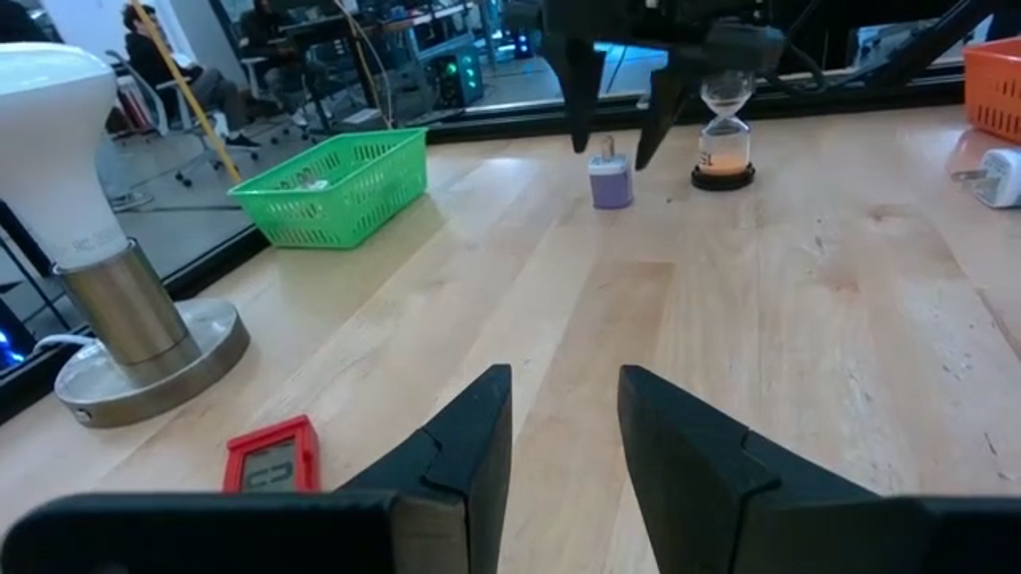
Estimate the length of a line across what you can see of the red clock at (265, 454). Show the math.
True size ≈ 3.7 cm
Opposite edges: (228, 454), (316, 454)
Size in pixels = 316 − 228 = 88 px
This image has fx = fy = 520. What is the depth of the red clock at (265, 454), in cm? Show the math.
Distance = focal length × true size / size in pixels = 520 × 3.7 / 88 = 21.9 cm
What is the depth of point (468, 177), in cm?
51.2
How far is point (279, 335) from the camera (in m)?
0.322
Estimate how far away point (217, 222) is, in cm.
312.8
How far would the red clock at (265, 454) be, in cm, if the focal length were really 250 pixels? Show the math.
Distance = focal length × true size / size in pixels = 250 × 3.7 / 88 = 10.5 cm
